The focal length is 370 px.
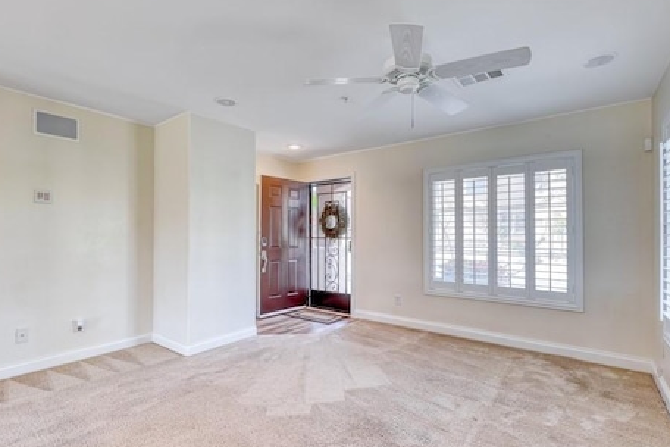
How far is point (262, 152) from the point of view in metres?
5.64

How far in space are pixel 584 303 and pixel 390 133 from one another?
2.79 meters

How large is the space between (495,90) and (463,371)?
2.52 m

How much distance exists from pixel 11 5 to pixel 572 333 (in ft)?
16.8

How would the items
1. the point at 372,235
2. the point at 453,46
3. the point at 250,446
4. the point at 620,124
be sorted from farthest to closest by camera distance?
the point at 372,235
the point at 620,124
the point at 453,46
the point at 250,446

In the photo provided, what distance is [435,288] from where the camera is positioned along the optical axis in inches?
187

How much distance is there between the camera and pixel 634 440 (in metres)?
2.28

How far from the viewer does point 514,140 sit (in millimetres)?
4286

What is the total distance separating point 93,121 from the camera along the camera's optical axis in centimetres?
376

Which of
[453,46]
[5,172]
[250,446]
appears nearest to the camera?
[250,446]

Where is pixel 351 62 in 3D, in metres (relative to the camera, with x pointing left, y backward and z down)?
(-0.11, -2.78, -1.16)

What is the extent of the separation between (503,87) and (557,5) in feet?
3.76

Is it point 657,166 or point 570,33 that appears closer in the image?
point 570,33

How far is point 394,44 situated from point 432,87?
2.10ft

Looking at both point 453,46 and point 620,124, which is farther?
point 620,124

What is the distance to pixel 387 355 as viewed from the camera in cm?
385

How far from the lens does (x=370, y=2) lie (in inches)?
82.0

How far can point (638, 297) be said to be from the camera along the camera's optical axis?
11.6ft

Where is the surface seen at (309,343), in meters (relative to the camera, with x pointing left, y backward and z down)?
(0.31, -4.24, 1.40)

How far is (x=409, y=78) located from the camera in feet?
7.95

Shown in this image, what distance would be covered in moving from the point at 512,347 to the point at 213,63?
406 centimetres

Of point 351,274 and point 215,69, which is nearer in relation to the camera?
point 215,69

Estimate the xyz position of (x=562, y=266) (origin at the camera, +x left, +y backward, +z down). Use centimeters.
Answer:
(-233, -390, 46)
